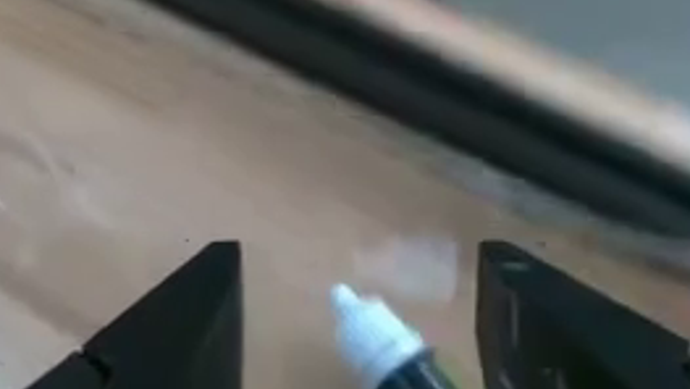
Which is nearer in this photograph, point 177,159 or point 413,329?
point 413,329

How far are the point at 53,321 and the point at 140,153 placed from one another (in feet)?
0.17

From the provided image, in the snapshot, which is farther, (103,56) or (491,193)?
(103,56)

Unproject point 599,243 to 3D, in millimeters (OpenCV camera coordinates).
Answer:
(66, 12, 230)

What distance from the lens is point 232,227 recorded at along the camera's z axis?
0.23 m

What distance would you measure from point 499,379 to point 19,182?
18.5 centimetres

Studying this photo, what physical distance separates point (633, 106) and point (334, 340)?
0.10 m

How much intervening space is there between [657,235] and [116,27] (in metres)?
0.17

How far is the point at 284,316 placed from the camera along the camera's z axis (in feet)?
0.74

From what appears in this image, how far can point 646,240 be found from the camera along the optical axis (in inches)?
8.97

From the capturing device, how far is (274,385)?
0.718 feet

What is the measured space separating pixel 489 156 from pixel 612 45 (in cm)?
114.3

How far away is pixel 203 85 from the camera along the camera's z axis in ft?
0.83

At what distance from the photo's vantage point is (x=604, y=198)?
8.90 inches

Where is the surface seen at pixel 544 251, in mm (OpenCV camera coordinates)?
(52, 14, 229)

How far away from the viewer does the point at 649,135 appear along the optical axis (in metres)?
0.23

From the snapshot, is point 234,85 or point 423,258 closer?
point 423,258

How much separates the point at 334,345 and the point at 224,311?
0.14 m

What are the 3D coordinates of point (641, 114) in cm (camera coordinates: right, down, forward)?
(8.0, -2.2, 23.5)

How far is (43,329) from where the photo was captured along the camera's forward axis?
226 millimetres

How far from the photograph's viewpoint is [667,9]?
4.333 feet
